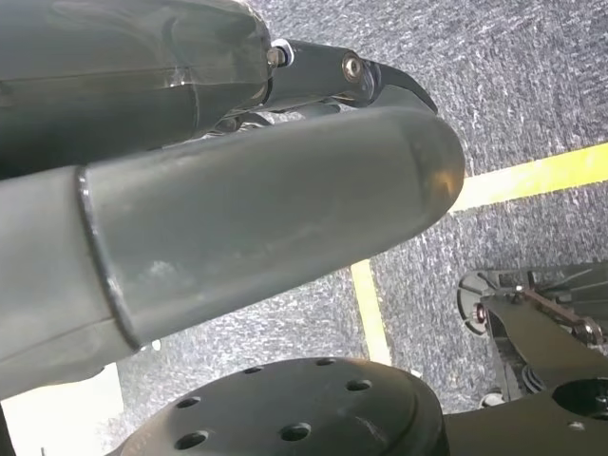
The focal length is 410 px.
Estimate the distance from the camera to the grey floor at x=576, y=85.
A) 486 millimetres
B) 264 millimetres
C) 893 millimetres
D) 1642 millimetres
A
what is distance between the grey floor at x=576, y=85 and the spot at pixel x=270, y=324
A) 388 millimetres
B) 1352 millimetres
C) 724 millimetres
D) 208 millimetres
C
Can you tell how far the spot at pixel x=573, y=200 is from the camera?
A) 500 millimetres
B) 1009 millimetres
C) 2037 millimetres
A
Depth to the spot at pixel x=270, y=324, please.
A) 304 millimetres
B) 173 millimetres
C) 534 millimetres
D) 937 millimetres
D
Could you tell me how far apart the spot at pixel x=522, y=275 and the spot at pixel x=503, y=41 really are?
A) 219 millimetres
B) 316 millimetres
B
